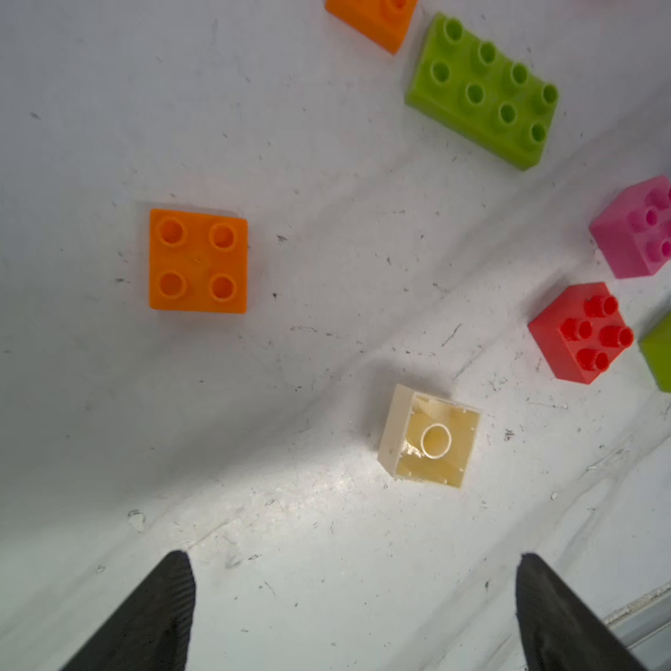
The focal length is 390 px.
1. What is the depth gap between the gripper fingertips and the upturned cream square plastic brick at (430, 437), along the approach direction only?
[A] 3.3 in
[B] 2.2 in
[B]
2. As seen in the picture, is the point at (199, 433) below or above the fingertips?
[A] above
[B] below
[A]
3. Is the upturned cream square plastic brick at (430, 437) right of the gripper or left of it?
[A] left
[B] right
[B]
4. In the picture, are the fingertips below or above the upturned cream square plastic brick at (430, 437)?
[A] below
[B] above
[A]
